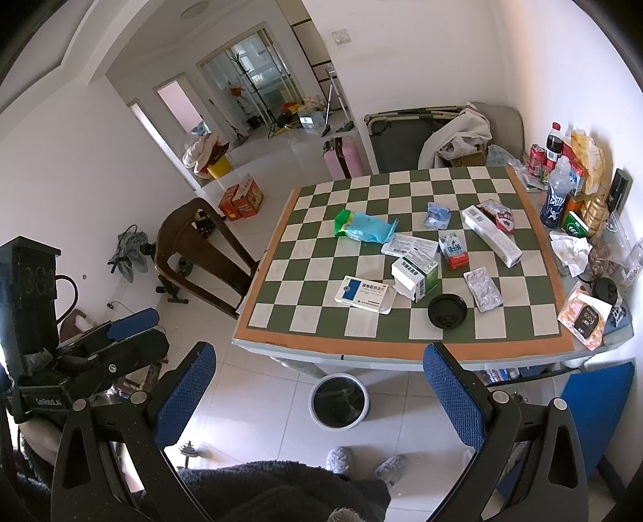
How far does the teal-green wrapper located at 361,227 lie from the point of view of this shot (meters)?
From where the picture was taken, the teal-green wrapper located at 361,227 is about 0.696 m away.
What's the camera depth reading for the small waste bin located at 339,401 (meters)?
The distance from the camera to the small waste bin located at 339,401 comes out to 1.005 m.
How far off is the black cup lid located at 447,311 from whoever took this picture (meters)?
From where the picture was taken, the black cup lid located at 447,311 is about 0.490 m away.
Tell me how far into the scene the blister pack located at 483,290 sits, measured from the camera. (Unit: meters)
The camera is separated from the blister pack located at 483,290 by 0.480 m.
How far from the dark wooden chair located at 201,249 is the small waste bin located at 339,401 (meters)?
The straight-line distance between the small waste bin located at 339,401 and the dark wooden chair located at 201,249 is 0.942 m.
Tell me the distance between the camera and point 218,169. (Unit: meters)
The estimated depth of point 218,169 from the camera is 3.403 m.
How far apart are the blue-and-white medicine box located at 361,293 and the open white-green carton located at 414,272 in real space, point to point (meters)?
Going straight from the blue-and-white medicine box located at 361,293 to the open white-green carton located at 414,272 covers 0.148 m.
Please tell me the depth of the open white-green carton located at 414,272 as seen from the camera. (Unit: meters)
The open white-green carton located at 414,272 lies at roughly 0.492 m from the camera.
